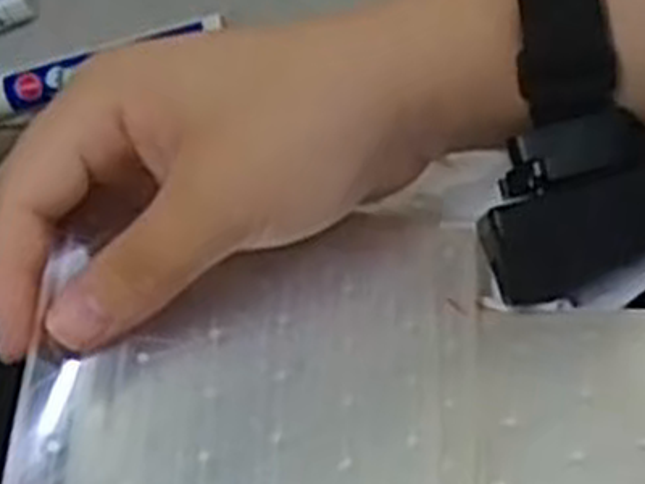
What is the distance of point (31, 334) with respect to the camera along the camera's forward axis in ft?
1.084

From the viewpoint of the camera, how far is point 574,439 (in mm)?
308

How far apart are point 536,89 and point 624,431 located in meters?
0.097

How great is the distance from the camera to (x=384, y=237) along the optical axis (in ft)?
1.204

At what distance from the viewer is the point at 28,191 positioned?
0.330 metres

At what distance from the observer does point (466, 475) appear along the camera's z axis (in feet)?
1.019

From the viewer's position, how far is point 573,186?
0.330m

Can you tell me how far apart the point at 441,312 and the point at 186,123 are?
0.088 metres

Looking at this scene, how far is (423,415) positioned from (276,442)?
0.131ft

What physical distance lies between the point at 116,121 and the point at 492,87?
0.102m

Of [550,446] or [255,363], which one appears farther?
[255,363]

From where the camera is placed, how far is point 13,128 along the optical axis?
19.09 inches

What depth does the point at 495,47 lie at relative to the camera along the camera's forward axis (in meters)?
0.325

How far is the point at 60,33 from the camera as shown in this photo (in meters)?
0.545

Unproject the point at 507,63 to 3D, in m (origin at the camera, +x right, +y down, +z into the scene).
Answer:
(0.051, -0.049, 0.326)

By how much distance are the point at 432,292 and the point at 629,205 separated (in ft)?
0.204

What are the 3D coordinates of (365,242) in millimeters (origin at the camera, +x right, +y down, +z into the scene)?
(13, 0, 367)

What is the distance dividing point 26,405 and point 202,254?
0.059 meters

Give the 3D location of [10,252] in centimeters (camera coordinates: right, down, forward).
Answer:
(-8.1, 0.3, 33.0)

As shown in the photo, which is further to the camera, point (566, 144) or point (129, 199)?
point (129, 199)
